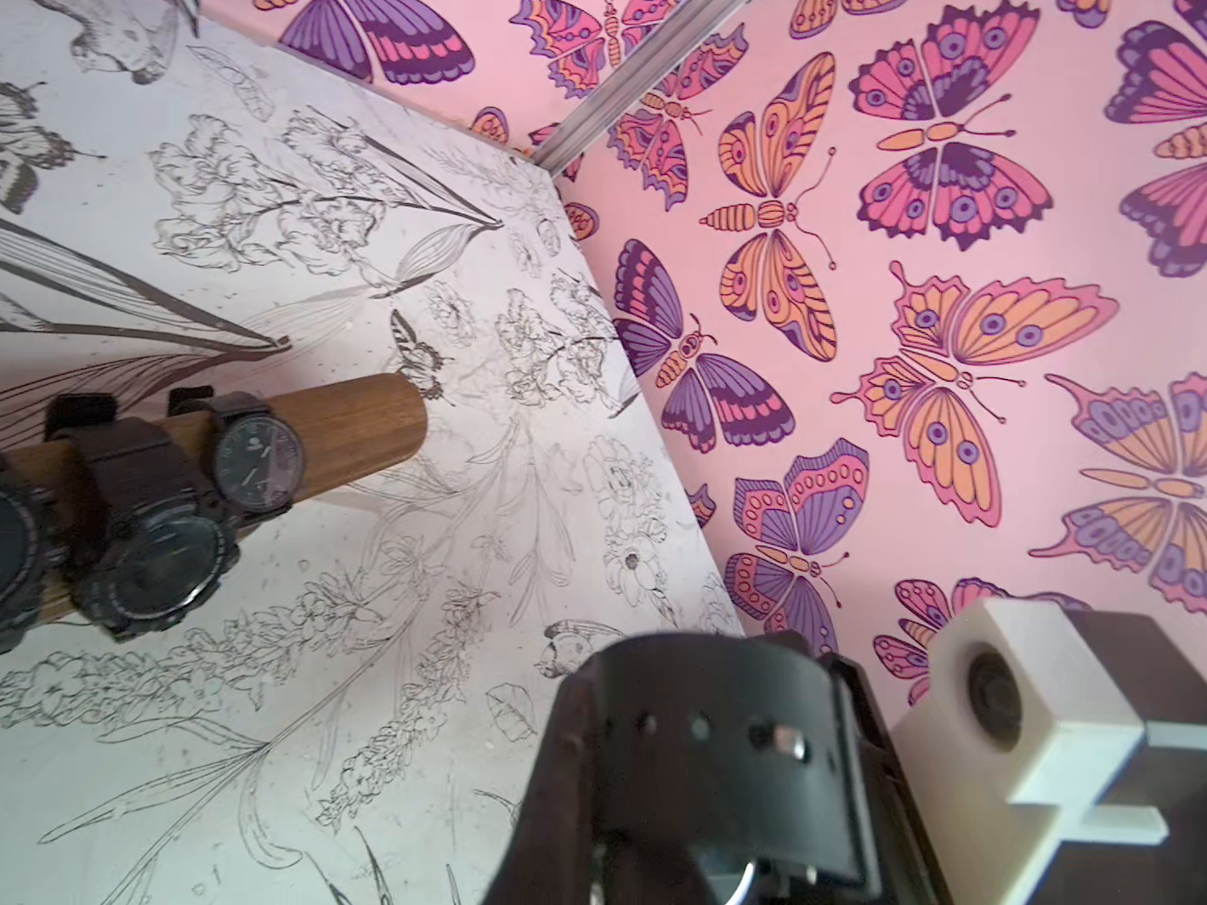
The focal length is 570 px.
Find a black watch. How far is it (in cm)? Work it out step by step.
Position in the image: (257, 453)
Endpoints: (210, 387), (288, 510)
Apparent span = √((288 - 210)² + (510 - 387)²) = 146 px
Real span ≈ 6.3 cm
Depth = focal length · real span / apparent span = 570 · 6.3 / 146 = 24.6 cm
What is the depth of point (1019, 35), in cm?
55.6
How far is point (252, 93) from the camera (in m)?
0.462
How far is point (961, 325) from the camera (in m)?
0.592
